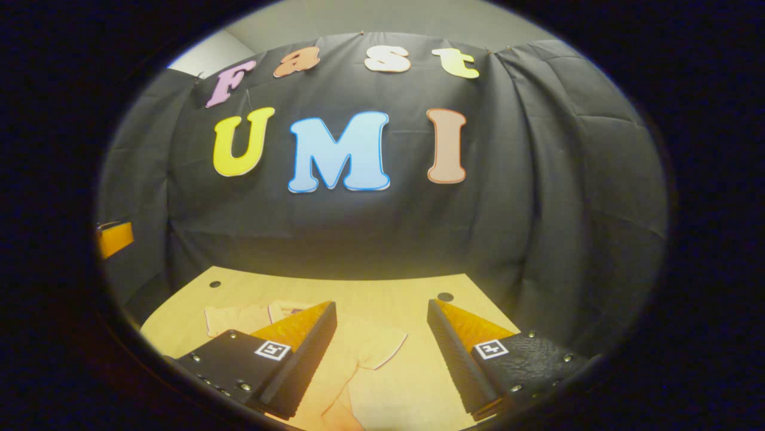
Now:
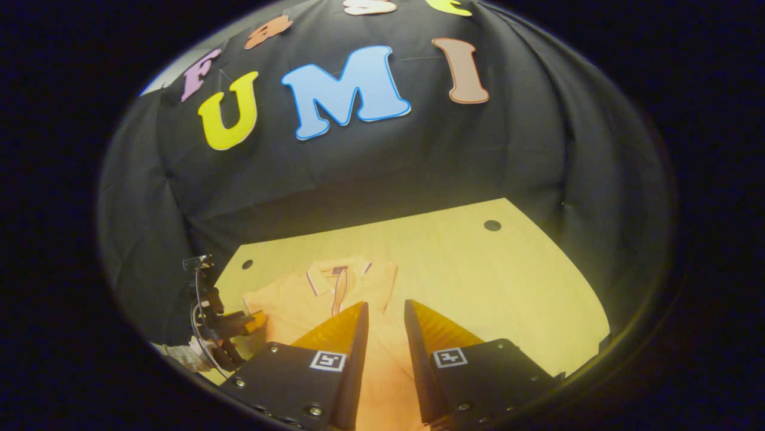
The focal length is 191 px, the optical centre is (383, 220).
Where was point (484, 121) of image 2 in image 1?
[457, 199]
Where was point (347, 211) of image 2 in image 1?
[315, 264]
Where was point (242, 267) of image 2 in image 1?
[210, 285]
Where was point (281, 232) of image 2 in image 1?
[253, 267]
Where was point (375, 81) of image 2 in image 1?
[365, 150]
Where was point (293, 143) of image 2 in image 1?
[284, 192]
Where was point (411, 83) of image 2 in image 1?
[396, 157]
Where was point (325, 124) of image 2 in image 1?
[314, 183]
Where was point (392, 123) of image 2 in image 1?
[370, 195]
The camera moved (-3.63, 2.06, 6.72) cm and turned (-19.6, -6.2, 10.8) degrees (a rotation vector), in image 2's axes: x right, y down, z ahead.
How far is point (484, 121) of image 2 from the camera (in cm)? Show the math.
Same point in image 1: (457, 199)
Lens distortion: too large to triangulate
Depth ≈ 46.9 cm
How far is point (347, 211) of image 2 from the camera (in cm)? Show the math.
Same point in image 1: (315, 264)
Lens distortion: too large to triangulate
Depth ≈ 62.8 cm
